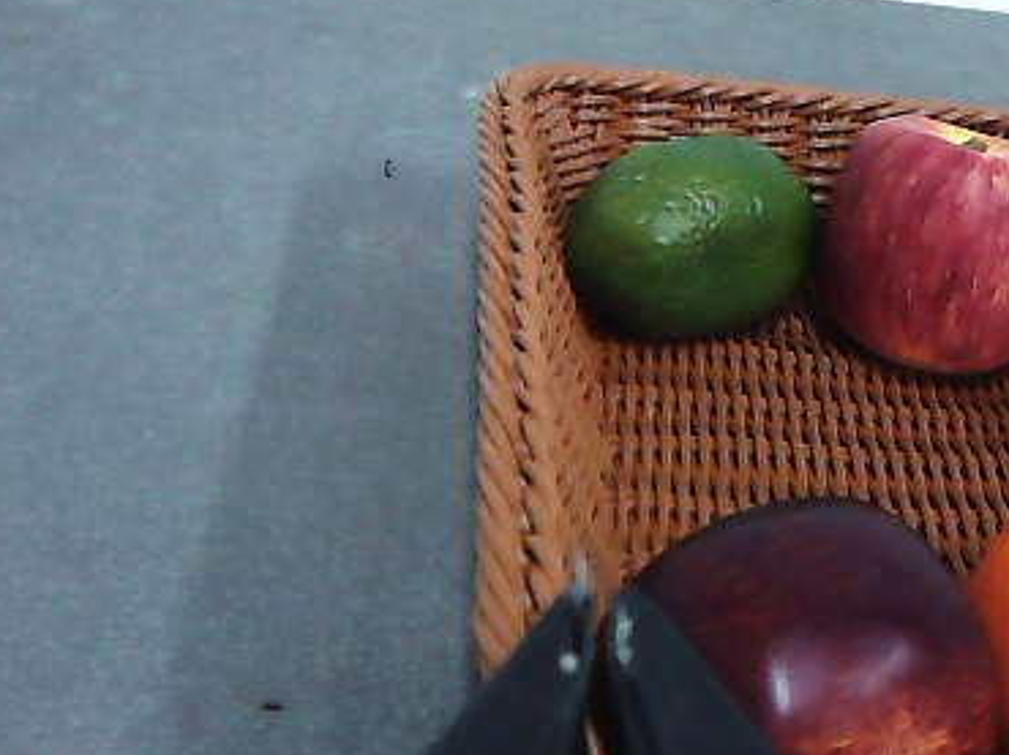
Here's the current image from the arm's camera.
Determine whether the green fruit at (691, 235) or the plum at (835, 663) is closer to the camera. plum
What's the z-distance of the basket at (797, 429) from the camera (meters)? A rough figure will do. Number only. 0.34
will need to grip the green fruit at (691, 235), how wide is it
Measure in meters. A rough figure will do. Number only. 0.07
